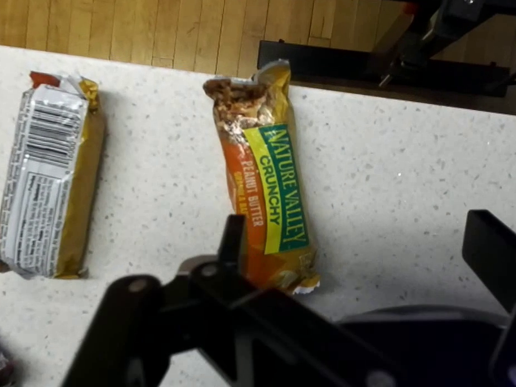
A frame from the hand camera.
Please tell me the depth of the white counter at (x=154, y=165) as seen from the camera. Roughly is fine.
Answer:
0.24 m.
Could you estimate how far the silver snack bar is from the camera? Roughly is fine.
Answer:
0.22 m.
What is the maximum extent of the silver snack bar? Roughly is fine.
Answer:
0.11 m.
